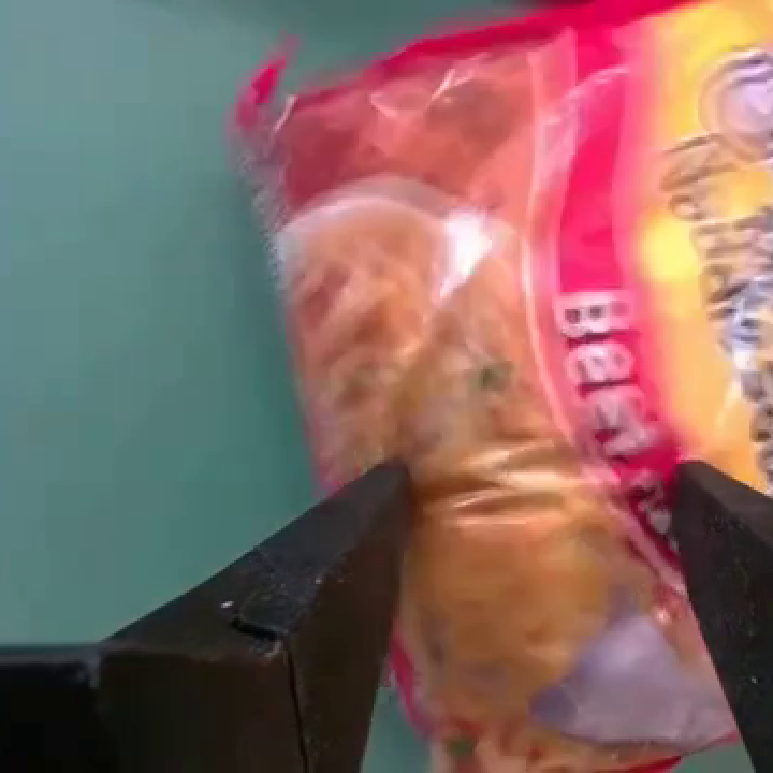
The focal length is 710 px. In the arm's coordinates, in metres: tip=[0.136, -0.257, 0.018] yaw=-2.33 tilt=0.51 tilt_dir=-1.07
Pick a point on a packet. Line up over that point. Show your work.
Packet: at (535, 387)
Where the gripper would land: (561, 509)
Offset right in the picture ≈ -0.006 m
Offset up in the picture ≈ 0.018 m
Picture right, in the arm's axes = (cos(yaw), sin(yaw)) = (cos(-2.33), sin(-2.33)) = (-0.688, -0.725)
Picture up, in the arm's axes = (-sin(yaw), cos(yaw)) = (0.725, -0.688)
Move = offset right · picture right + offset up · picture up = -0.006 · (-0.688, -0.725) + 0.018 · (0.725, -0.688) = (0.017, -0.008) m
Target = tip + move = (0.136, -0.257) + (0.017, -0.008) = (0.153, -0.265) m
Distance to move = √(0.017² + (-0.008)²) = 0.019 m
Lined up already (within 0.02 m)? 0.019 < 0.02, so yes
